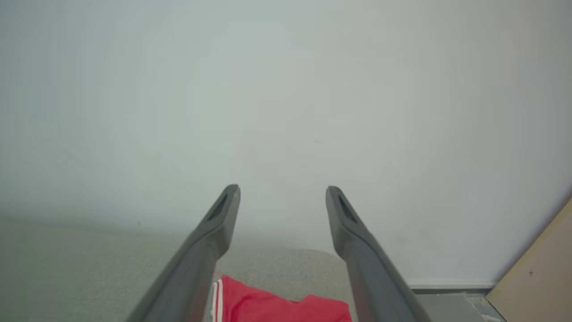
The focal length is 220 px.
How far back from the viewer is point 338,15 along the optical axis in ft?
1.37

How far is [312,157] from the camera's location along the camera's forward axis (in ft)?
1.76

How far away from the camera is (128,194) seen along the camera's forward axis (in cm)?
53.0

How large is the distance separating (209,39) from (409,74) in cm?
41.9

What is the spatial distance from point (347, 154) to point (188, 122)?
14.69 inches

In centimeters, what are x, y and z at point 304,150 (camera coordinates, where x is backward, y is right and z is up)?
(-52.6, 4.7, 2.3)

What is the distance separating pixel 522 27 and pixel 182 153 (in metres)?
0.80

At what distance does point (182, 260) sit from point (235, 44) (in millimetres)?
439

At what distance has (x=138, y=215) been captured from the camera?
558mm

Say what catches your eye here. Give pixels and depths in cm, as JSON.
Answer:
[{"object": "folded red garment", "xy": [277, 306], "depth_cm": 32.1}]

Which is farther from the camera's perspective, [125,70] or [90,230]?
[90,230]

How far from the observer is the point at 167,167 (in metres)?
0.51

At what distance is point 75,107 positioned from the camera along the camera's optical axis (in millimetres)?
438

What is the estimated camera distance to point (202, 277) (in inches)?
2.77

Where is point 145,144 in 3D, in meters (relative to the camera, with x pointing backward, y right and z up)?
(-0.485, -0.312, 0.035)

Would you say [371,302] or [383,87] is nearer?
[371,302]

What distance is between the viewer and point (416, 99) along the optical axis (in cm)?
49.6

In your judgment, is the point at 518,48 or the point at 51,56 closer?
the point at 51,56
